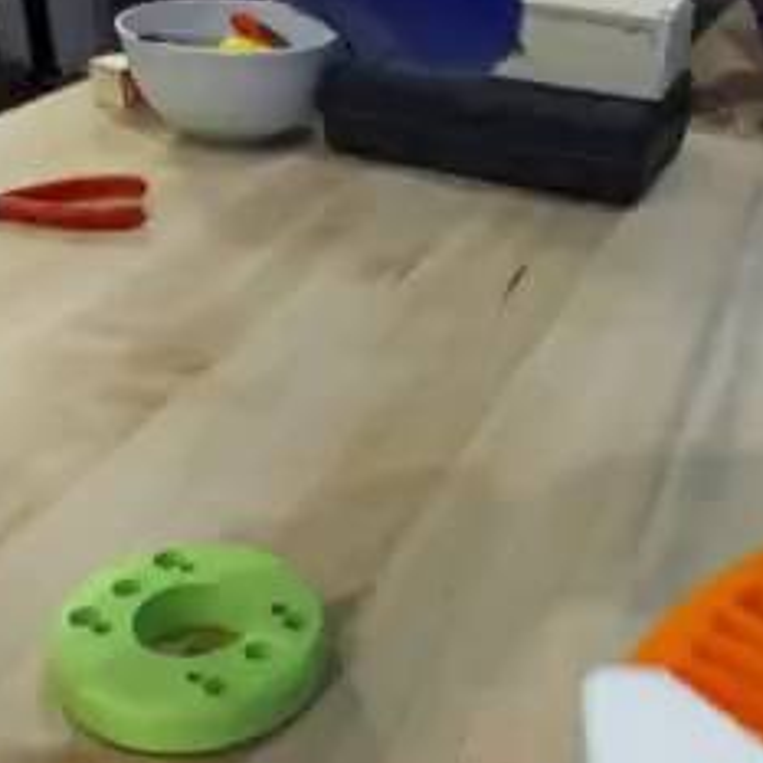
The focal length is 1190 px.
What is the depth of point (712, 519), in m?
0.504
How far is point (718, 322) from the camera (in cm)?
66.2
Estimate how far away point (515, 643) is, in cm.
42.9
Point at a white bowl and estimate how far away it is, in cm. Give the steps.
Position in the image: (224, 67)
Opposite edges: (129, 70), (322, 70)
Size in pixels = 322 - 129 = 193 px
Physical size ≈ 12.8 cm
Depth = focal length * physical size / size in pixels = 1190 * 12.8 / 193 = 78.9 cm
